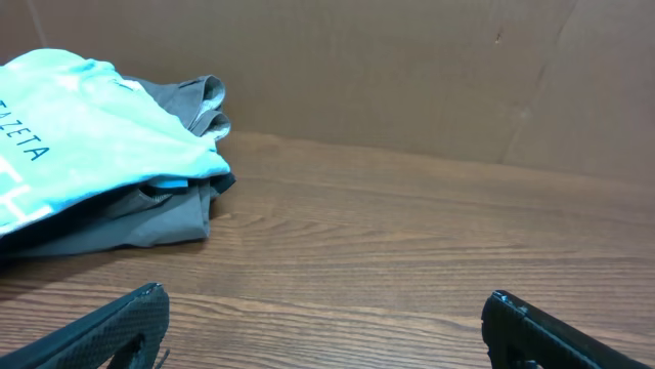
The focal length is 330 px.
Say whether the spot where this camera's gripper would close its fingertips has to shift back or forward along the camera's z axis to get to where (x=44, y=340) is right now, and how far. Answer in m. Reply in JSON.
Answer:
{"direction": "back", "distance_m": 0.034}

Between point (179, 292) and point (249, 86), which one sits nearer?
point (179, 292)

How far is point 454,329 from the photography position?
0.970ft

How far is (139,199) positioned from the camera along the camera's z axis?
0.293 metres

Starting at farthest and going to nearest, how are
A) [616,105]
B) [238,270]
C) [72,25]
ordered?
[616,105] → [72,25] → [238,270]

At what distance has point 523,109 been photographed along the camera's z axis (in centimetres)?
59.2

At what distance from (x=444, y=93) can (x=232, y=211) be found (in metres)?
0.409

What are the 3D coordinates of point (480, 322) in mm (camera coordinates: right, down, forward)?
(141, 127, 307)

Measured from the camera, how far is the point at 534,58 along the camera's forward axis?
1.795 ft

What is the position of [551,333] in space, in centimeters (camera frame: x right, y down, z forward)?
(4.6, 3.1, 6.9)

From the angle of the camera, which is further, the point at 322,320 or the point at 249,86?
the point at 249,86

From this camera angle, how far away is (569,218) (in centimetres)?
49.8

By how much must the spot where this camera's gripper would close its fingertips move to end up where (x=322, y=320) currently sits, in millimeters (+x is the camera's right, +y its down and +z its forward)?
(-4, 83, 191)

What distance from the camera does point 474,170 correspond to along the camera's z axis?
60.1 centimetres

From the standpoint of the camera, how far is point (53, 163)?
10.06 inches

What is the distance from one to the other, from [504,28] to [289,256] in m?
0.487

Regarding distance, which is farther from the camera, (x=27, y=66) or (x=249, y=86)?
(x=249, y=86)

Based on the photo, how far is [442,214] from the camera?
45.9cm

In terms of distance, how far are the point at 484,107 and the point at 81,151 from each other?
0.586 metres

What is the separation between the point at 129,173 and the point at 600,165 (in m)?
0.801

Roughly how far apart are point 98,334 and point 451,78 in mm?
595

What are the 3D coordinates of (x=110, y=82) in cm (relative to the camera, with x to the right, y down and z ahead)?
(-24.9, -11.7, 37.4)

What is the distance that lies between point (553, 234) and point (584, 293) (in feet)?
0.366

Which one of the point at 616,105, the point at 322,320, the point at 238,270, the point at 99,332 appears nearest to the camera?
the point at 99,332

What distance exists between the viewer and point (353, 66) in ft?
1.800

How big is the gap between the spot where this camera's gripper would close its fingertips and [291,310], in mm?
211

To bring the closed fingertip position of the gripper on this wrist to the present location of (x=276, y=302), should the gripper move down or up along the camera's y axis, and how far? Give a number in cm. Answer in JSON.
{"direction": "down", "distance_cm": 7.0}
